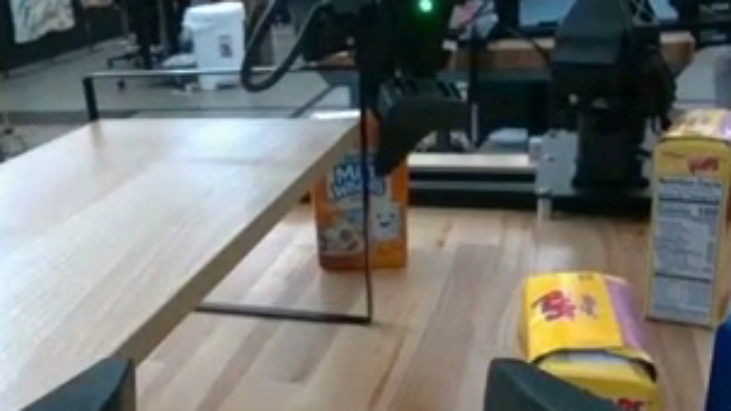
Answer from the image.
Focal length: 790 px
Depth of the spot at (228, 211) from the viewer in cm?
Answer:
Close to 35.2cm.
Report the depth value at the spot at (453, 378). Measure in cm.
Answer:
Looks like 48.6cm.
Please give distance of the spot at (265, 296) from the spot at (594, 334). Measure in cm.
Answer:
Estimated: 36.7cm.
Tell me the distance between the camera and the spot at (594, 334). Measure in cm.
Answer:
Roughly 27.4cm.
Distance, the spot at (332, 279) to the spot at (228, 211) in cm?
Answer:
28.7cm or so.
How much distance separates the camera from the spot at (265, 296) in cm?
Answer:
About 60.6cm.
camera to the spot at (211, 351) distance pls
Measure in cm.
Answer:
52.5cm.
Let me know the depth of the spot at (332, 279). Measure in cm.
Answer:
Depth: 63.1cm.
